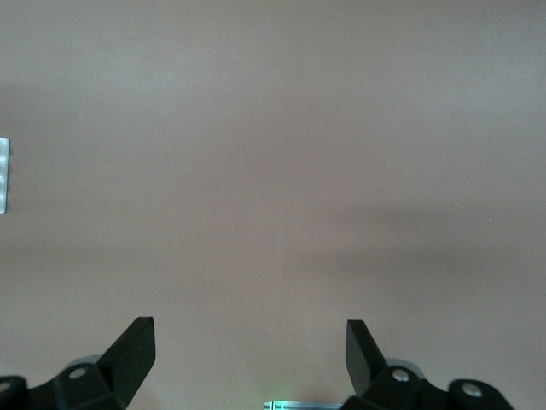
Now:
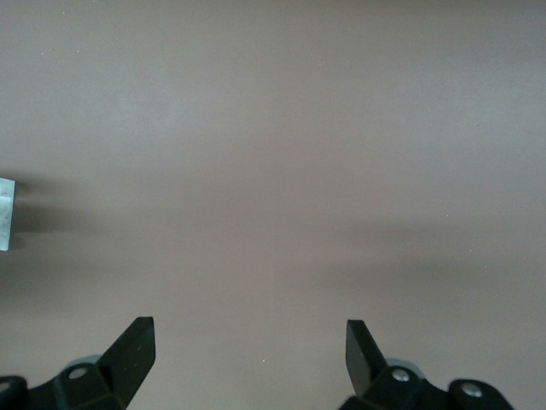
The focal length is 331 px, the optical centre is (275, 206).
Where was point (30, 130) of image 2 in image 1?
[22, 83]
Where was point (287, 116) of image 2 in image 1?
[301, 71]
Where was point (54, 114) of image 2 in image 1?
[47, 66]
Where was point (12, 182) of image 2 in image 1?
[6, 140]
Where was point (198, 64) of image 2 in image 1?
[204, 11]
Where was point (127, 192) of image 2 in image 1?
[128, 153]
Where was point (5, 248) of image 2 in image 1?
[1, 212]
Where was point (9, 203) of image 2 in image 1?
[4, 163]
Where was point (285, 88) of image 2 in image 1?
[299, 40]
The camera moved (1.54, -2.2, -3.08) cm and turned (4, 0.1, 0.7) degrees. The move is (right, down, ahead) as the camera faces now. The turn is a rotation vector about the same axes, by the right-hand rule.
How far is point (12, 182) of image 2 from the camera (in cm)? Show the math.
Match in image 1: (6, 140)
Lens distortion: small
Without the rotation = (6, 140) rotated by (-4, -0.1, -0.7) degrees = (7, 167)
Parallax in y = 167 - 182 = -15 px
Pixels from centre = 167 - 206 = -39 px
Depth = (focal length · move down - pixels from centre · move ahead) / parallax = (331 · (-2.2) - (-39) · (-3.08)) / (-15) = (-728.2 - 120.12) / (-15) = -848.32 / (-15) = 56.6 cm
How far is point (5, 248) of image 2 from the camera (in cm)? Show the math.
Match in image 1: (1, 212)
Lens distortion: small
Without the rotation = (1, 212) rotated by (-4, -0.1, -0.7) degrees = (-1, 239)
Parallax in y = 239 - 248 = -9 px, too small to triangulate
Depth ≈ 58.1 cm
